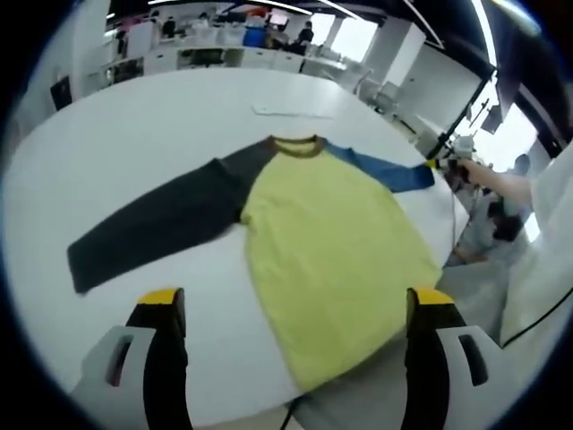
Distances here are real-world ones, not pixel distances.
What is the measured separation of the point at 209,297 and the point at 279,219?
150mm

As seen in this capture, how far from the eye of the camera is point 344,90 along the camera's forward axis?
998mm

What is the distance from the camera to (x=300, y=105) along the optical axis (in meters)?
0.599

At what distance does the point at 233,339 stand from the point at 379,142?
0.696 meters

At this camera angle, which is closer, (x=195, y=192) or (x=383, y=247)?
(x=195, y=192)

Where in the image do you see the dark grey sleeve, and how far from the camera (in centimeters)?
[157, 224], 21.7 centimeters

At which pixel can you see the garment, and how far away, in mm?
[328,243], 284 mm

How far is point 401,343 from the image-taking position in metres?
0.206

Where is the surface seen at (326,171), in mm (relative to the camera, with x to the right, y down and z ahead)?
(68, -80, 390)

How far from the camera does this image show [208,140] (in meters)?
0.353

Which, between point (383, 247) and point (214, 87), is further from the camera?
point (214, 87)

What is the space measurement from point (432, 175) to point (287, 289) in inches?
24.77

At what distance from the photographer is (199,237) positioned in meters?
0.230

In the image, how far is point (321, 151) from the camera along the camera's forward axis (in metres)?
0.432

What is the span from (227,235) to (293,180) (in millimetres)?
158

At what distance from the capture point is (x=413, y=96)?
11.645 feet

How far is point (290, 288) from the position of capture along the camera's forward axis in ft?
0.744

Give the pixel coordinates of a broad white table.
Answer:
(134, 134)

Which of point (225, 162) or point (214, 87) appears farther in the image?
point (214, 87)

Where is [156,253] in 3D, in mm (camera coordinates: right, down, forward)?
(-180, 58, 195)
